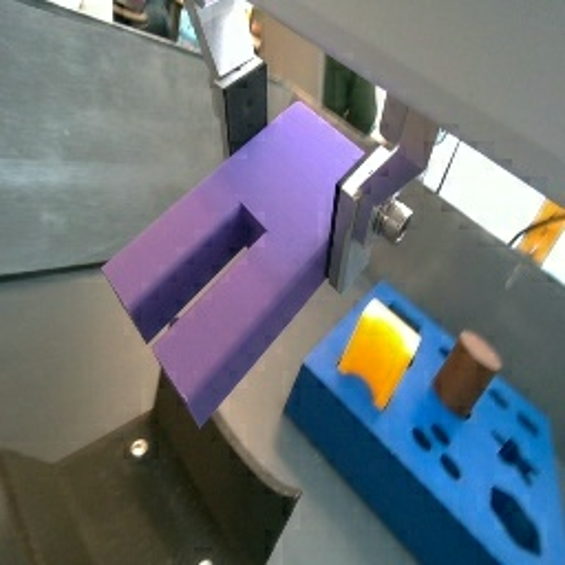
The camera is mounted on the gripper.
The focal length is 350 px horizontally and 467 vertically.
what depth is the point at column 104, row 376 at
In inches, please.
10.9
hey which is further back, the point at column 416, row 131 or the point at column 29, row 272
point at column 29, row 272
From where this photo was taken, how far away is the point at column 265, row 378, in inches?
13.6
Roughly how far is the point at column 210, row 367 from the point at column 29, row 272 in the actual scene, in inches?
11.5
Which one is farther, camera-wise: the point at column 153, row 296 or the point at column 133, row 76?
point at column 133, row 76
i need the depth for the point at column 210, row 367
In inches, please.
4.0
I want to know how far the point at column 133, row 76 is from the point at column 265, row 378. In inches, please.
12.3
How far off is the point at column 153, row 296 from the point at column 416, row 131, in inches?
3.5
